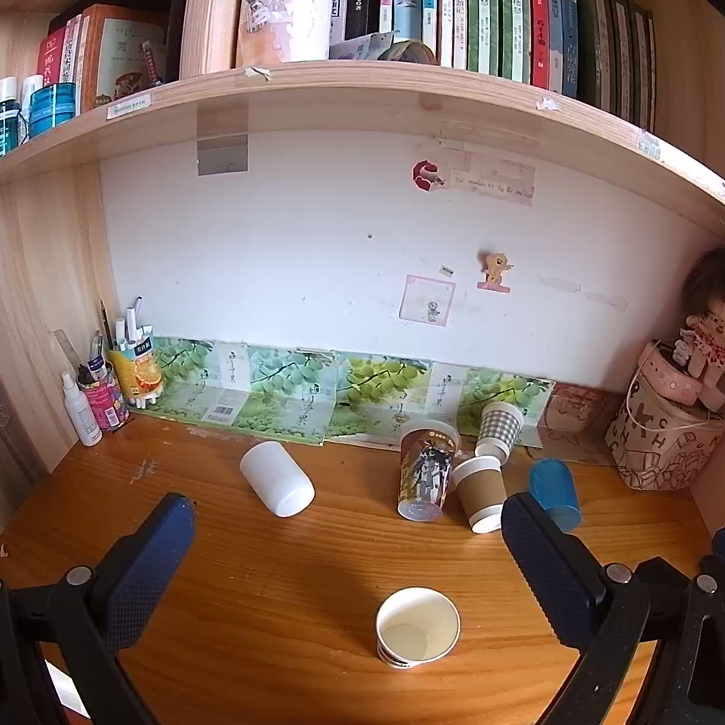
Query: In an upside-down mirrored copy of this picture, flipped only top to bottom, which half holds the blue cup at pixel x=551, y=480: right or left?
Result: Right.
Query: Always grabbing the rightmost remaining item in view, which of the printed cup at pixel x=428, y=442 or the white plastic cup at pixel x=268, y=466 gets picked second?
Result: The white plastic cup.
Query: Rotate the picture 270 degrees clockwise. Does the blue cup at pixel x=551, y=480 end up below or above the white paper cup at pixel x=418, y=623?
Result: Above.
